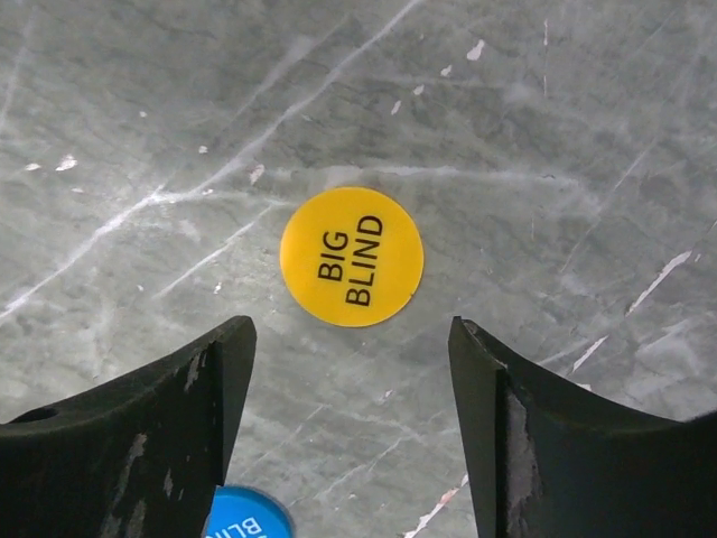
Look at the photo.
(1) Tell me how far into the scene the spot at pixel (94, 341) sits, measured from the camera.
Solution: 0.191 meters.
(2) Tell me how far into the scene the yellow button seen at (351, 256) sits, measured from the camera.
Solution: 0.170 meters.
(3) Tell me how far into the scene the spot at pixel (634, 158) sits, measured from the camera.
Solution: 0.158 meters.
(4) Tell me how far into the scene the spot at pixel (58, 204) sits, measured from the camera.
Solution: 0.177 meters.
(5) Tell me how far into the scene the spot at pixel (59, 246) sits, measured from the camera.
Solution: 0.181 meters.
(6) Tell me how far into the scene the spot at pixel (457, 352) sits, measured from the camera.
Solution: 0.135 meters.
